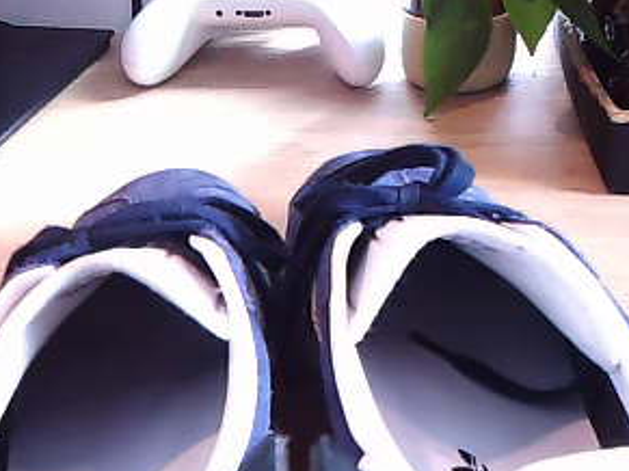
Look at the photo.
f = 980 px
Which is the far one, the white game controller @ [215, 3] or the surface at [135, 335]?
The white game controller @ [215, 3] is more distant.

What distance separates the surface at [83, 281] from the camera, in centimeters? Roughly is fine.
About 26 centimeters.

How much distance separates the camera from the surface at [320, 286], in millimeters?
It's about 259 millimeters away.

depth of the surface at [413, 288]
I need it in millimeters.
Somewhere near 269 millimeters.

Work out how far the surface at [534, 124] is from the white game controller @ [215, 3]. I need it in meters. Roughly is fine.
About 0.20 meters, straight-line.

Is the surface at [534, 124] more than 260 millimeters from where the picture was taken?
Yes.

